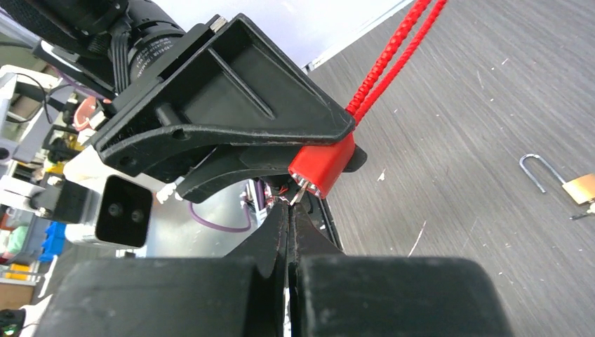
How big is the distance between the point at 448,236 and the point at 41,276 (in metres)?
3.83

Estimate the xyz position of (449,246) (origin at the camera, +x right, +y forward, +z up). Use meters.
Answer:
(0.198, 0.383, -0.094)

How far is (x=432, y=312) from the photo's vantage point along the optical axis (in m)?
0.03

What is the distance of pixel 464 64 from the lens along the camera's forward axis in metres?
0.48

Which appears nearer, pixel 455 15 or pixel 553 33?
pixel 553 33

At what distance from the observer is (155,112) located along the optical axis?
0.15 meters

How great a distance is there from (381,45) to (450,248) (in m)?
0.40

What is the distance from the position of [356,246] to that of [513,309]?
0.20 metres

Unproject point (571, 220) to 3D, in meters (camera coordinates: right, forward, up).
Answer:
(0.303, 0.328, -0.053)

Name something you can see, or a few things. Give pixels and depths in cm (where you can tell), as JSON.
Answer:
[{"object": "key", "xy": [297, 196]}, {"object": "small brass padlock", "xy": [582, 187], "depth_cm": 32.5}]

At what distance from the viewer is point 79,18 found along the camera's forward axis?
0.17 meters

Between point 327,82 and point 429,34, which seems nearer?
point 429,34

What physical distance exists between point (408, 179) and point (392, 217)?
6.2cm

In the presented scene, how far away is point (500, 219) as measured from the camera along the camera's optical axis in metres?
0.36

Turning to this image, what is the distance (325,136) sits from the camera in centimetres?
12.8

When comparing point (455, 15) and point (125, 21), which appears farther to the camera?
point (455, 15)

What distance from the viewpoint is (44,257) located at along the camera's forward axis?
2.90 metres

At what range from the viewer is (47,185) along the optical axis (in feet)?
0.56
